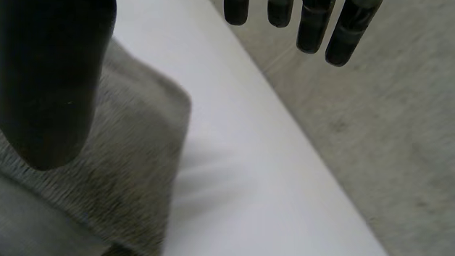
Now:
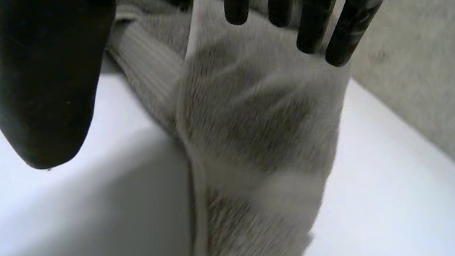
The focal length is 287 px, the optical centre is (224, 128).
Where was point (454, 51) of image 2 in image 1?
[407, 140]
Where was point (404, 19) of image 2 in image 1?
[367, 95]
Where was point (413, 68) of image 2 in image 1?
[366, 145]
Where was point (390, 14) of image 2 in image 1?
[355, 86]
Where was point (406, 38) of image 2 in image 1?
[365, 113]
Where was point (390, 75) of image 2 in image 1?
[343, 146]
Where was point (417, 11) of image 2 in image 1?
[380, 90]
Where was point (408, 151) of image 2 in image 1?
[334, 232]
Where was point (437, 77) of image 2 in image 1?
[387, 161]
